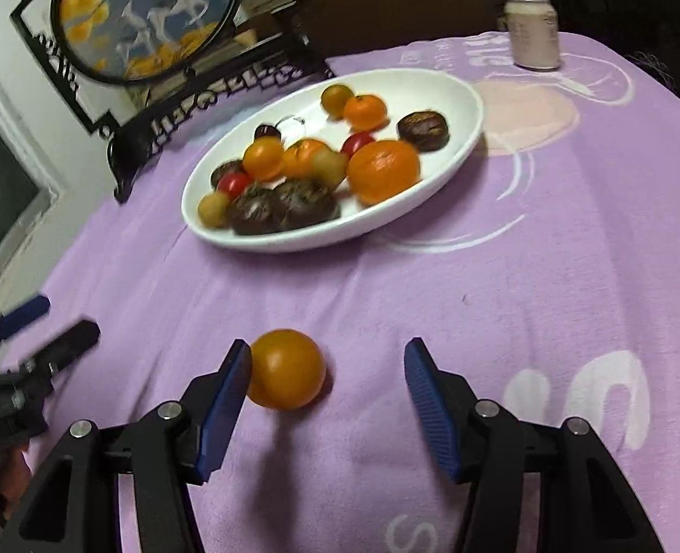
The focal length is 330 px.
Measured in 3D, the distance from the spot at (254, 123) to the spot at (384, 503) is 35.3 centimeters.
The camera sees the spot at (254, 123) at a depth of 32.3 centimeters.
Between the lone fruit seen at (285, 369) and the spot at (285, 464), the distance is 4.7 centimeters.
